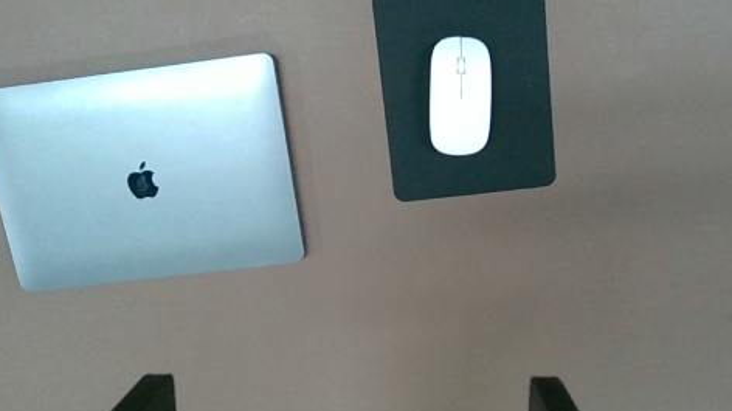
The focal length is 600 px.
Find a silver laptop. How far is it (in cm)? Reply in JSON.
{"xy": [134, 174], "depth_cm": 60.4}
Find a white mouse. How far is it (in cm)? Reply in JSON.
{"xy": [462, 58], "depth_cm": 56.3}
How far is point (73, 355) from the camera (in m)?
0.654
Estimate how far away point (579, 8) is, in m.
0.578
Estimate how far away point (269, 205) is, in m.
0.609
